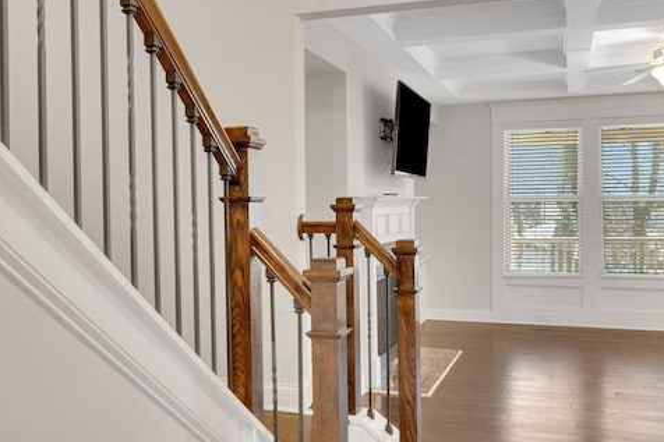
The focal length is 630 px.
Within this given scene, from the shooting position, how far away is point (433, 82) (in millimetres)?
6321

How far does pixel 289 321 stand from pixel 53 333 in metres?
2.24

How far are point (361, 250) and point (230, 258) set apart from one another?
118 inches

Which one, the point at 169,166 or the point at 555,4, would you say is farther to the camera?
the point at 555,4

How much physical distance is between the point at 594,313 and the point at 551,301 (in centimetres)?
48

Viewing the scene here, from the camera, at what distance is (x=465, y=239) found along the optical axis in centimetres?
766

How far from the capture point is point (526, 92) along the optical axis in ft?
22.8

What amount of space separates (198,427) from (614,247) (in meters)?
6.56

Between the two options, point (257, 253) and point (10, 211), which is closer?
point (10, 211)

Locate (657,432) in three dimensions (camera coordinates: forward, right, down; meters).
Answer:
(3.92, 2.01, 1.31)

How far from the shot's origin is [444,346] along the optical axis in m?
6.25

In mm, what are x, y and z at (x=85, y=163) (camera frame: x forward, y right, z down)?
(2934, -1148, -267)

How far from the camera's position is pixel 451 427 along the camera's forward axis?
4021 millimetres

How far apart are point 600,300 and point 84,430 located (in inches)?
272

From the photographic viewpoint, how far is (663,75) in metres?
4.79

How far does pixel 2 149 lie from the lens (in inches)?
42.4

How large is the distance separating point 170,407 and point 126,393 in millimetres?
174

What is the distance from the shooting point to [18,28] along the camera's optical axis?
102 inches

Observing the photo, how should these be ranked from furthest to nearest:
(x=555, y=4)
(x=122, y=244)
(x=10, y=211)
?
(x=555, y=4) > (x=122, y=244) > (x=10, y=211)

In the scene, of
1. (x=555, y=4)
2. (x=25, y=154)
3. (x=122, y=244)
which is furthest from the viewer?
(x=555, y=4)

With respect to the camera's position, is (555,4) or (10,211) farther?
(555,4)

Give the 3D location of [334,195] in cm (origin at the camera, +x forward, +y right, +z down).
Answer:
(481, 2, -19)

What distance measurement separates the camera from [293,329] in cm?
335
